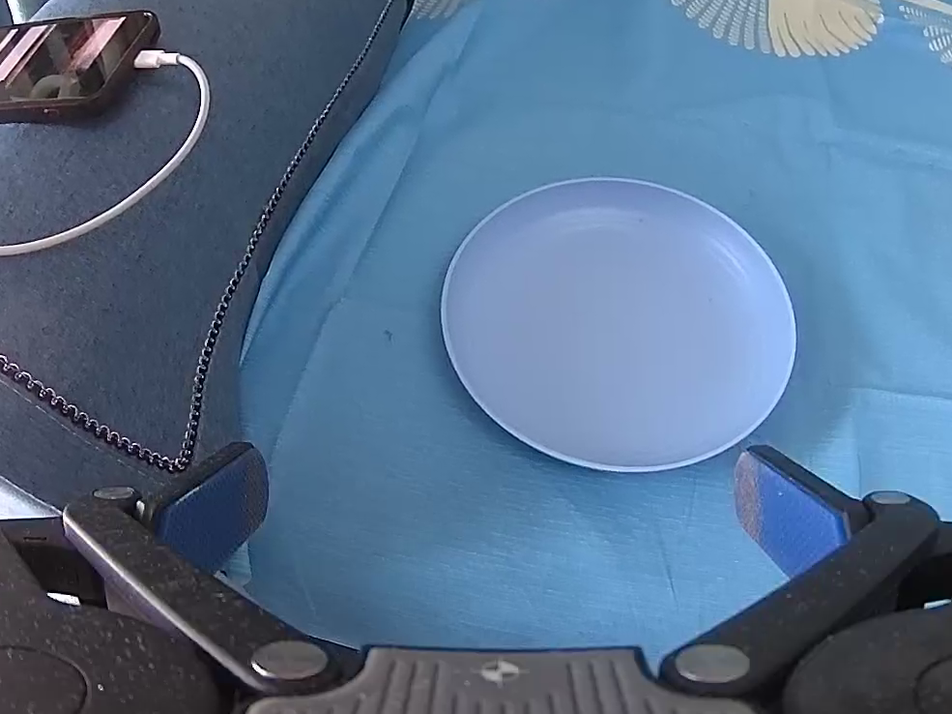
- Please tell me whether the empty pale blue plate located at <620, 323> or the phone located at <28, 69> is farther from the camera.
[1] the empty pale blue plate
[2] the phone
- 1
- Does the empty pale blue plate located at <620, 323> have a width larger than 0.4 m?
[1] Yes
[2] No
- 2
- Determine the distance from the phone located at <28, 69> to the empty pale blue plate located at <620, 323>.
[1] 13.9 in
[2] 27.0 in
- 1
